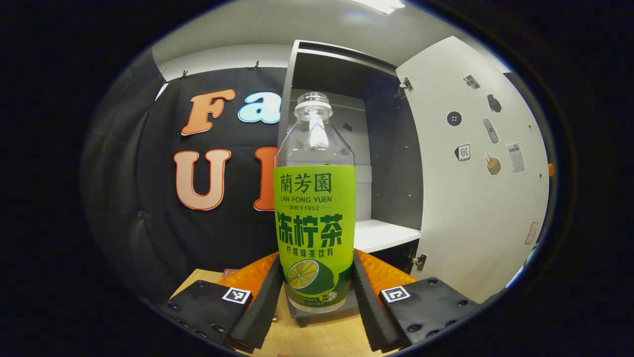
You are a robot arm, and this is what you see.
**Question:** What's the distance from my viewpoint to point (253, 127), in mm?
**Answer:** approximately 678mm

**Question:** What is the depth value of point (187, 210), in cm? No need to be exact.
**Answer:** approximately 57cm

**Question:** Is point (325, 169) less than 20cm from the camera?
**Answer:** yep

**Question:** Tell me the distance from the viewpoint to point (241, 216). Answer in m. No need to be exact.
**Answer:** approximately 0.62m

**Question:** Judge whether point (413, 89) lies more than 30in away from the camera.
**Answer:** nope

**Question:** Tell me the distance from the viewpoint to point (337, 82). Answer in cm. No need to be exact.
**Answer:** approximately 52cm

